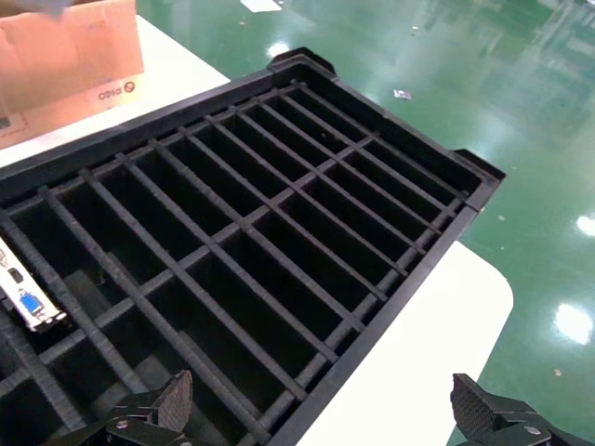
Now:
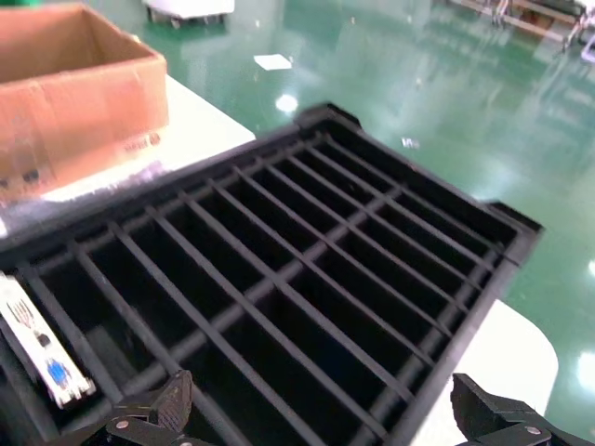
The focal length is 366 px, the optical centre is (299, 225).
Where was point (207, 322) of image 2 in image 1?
[175, 262]
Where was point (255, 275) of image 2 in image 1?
[223, 220]
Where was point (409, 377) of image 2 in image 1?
[363, 312]
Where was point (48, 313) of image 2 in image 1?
[22, 253]
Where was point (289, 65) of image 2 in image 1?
[278, 7]
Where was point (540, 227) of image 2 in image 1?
[504, 175]
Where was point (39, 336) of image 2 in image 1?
[12, 272]
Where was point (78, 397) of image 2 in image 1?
[51, 325]
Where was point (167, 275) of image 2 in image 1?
[141, 220]
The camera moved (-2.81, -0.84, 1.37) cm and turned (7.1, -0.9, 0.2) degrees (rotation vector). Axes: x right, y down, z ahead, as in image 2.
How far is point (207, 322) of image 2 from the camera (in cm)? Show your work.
Match in image 1: (175, 262)
Lens distortion: small
Corrected for the turn = (175, 262) rotated by (-7.1, 0.9, -0.2) degrees = (179, 309)
Parallax in x = 179 − 207 = -28 px
Pixels from centre = 179 − 299 = -120 px
Depth = (focal length × move right − pixels from centre × move ahead) ÷ parallax = (366 × (-2.81) − (-120) × 1.37) ÷ (-28) = (-1028.46 − (-164.4)) ÷ (-28) = -864.06 ÷ (-28) = 30.9 cm
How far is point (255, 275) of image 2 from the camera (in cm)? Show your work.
Match in image 1: (223, 220)
Lens distortion: small
Corrected for the turn = (223, 220) rotated by (-7.1, 0.9, -0.2) degrees = (229, 266)
Parallax in x = 229 − 255 = -26 px
Pixels from centre = 229 − 299 = -70 px
Depth = (focal length × move right − pixels from centre × move ahead) ÷ parallax = (366 × (-2.81) − (-70) × 1.37) ÷ (-26) = (-1028.46 − (-95.9)) ÷ (-26) = -932.56 ÷ (-26) = 35.9 cm
